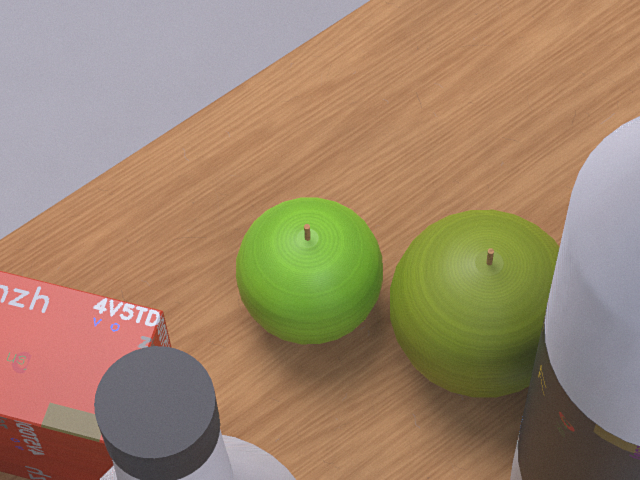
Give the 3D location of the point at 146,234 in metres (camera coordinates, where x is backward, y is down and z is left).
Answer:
(-0.785, -0.003, 0.080)

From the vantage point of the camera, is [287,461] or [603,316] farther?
[287,461]

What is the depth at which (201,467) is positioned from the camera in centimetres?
43.2

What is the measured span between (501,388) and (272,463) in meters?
0.203

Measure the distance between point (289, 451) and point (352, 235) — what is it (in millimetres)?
98

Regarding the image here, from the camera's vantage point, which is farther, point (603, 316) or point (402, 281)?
point (402, 281)

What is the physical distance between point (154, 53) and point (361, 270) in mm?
910

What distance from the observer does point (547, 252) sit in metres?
0.701

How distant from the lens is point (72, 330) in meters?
0.682

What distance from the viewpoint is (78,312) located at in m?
0.686

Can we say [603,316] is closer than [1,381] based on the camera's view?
Yes

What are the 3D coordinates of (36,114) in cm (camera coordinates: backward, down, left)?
(-156.2, -11.6, 26.1)

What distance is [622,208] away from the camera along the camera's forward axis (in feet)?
1.624

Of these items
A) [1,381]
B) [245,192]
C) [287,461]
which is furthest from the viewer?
[245,192]

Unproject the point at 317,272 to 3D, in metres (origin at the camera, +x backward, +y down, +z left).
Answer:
(-0.710, 0.014, 0.001)

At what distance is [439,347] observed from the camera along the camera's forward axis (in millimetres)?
694

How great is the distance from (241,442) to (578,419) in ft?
0.408

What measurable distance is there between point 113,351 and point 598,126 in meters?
0.270

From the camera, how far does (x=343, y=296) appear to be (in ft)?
2.344

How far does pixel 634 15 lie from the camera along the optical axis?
83.8cm

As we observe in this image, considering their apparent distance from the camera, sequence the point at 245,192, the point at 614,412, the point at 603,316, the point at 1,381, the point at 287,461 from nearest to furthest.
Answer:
the point at 603,316 < the point at 614,412 < the point at 1,381 < the point at 287,461 < the point at 245,192

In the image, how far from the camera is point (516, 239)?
0.699 m

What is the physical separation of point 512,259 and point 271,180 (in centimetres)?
15.0
